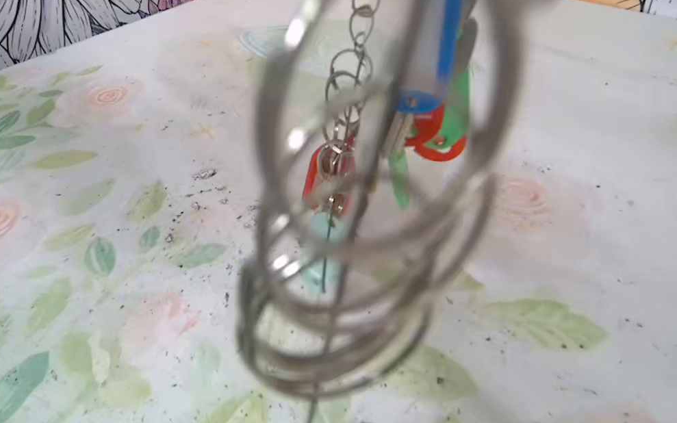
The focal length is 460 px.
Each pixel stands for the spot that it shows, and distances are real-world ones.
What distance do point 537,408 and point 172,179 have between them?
10.41 inches

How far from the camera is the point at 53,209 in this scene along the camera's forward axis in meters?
0.316

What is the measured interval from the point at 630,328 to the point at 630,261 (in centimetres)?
4.4

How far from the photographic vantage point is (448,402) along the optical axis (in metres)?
0.218

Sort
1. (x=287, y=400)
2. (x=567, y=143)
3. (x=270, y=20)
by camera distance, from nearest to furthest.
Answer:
(x=287, y=400)
(x=567, y=143)
(x=270, y=20)

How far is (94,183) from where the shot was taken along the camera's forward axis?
0.338 meters

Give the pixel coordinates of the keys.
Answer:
[438, 39]

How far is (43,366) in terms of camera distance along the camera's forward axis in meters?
0.228

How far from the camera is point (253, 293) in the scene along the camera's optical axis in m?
0.254

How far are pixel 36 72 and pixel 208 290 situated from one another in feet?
1.353

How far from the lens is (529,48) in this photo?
1.516 feet

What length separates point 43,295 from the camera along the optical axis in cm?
26.2

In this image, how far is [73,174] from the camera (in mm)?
347

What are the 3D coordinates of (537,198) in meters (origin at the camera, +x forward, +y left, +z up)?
(0.314, -0.123, 0.008)

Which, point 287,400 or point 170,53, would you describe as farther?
point 170,53

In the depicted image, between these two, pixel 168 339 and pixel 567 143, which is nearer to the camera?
pixel 168 339

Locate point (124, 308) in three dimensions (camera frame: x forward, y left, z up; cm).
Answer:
(25.4, 12.5, -5.2)

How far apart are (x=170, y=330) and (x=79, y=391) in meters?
0.051
